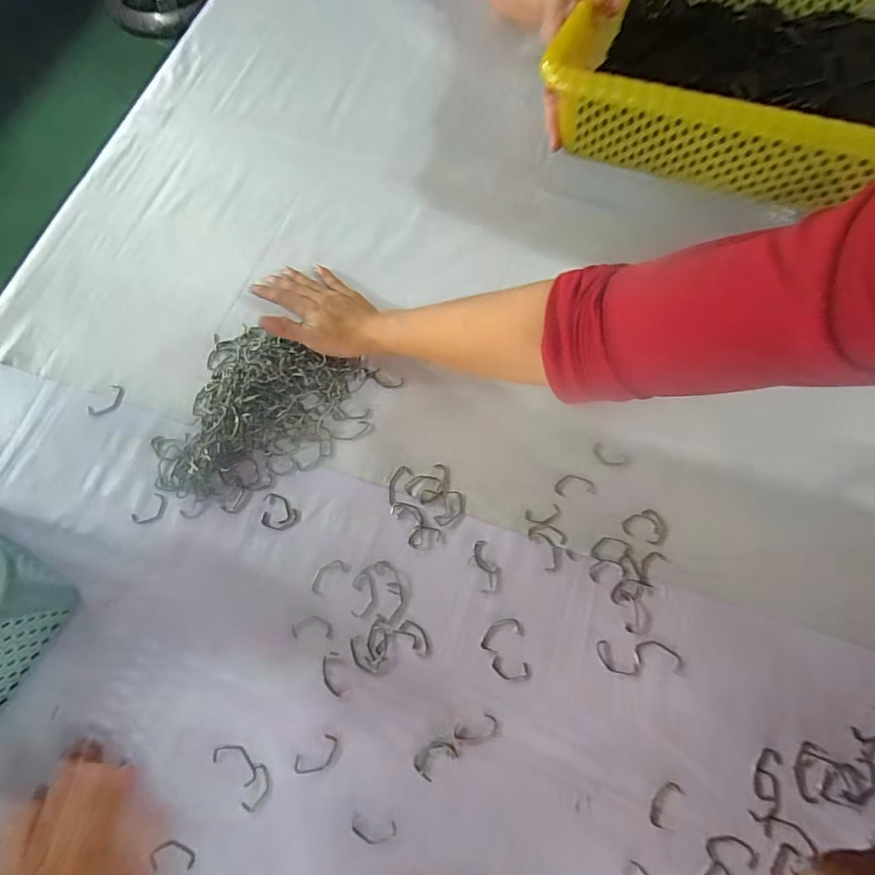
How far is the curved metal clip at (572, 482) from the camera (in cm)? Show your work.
Endpoints: (554, 487), (594, 484)
True size ≈ 4.0 cm
Apparent size = √((594 - 554)² + (487 - 484)²) = 40 px
Focal length ≈ 460 px
Distance = focal length · true size / apparent size = 460 · 4.0 / 40 = 46.0 cm
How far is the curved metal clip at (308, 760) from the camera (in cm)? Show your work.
Endpoints: (295, 773), (339, 739)
True size ≈ 4.7 cm
Apparent size = √((339 - 295)² + (773 - 739)²) = 56 px
Distance = focal length · true size / apparent size = 460 · 4.7 / 56 = 38.6 cm
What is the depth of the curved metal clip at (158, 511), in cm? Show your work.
Endpoints: (136, 524), (166, 497)
True size ≈ 4.0 cm
Apparent size = √((166 - 136)² + (524 - 497)²) = 40 px
Distance = focal length · true size / apparent size = 460 · 4.0 / 40 = 46.0 cm
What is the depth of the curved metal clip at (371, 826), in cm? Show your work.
Endpoints: (351, 828), (397, 828)
True size ≈ 3.7 cm
Apparent size = 397 - 351 = 46 px
Distance = focal length · true size / apparent size = 460 · 3.7 / 46 = 37.0 cm
